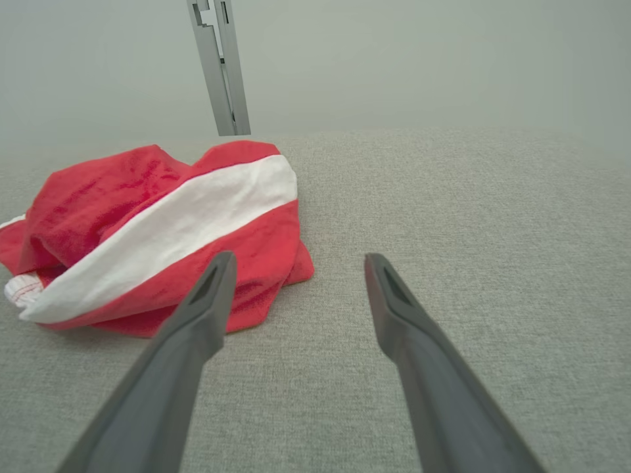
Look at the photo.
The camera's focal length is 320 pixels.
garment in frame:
Y
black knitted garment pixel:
not found
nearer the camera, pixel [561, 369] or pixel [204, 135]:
pixel [561, 369]
